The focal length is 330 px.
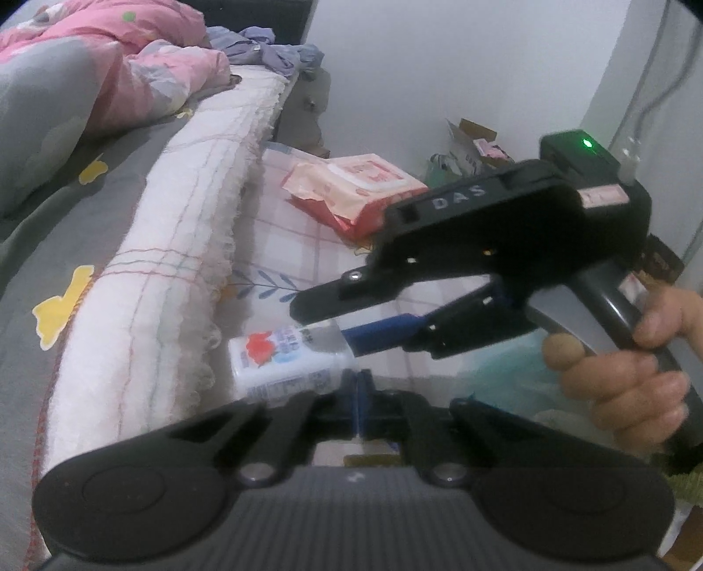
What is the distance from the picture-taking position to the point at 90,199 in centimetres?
22.1

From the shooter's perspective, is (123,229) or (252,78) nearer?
(123,229)

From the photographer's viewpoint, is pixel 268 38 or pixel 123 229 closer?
pixel 123 229

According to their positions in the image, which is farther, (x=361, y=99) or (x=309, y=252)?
(x=361, y=99)

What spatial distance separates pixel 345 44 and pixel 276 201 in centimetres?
153.0

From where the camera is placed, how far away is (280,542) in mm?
41

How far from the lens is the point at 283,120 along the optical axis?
1564 millimetres

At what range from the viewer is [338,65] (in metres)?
1.40

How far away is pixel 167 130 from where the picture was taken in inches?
14.25

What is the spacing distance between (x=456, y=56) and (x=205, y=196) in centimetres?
183.2

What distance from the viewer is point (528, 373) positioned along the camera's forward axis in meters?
0.22

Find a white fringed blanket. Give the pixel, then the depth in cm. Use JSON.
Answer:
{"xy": [176, 264], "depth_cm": 17.3}

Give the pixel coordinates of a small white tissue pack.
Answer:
(286, 360)

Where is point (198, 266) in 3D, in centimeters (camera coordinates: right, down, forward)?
(-9.7, -2.1, 18.6)

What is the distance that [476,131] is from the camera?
5.537ft

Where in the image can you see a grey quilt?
[44,220]

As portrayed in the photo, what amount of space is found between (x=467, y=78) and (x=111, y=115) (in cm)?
182.6

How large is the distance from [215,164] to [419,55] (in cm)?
169.2

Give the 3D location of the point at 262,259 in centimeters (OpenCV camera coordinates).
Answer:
(-8.5, -3.6, 28.7)

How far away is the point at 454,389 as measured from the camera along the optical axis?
25.1 cm
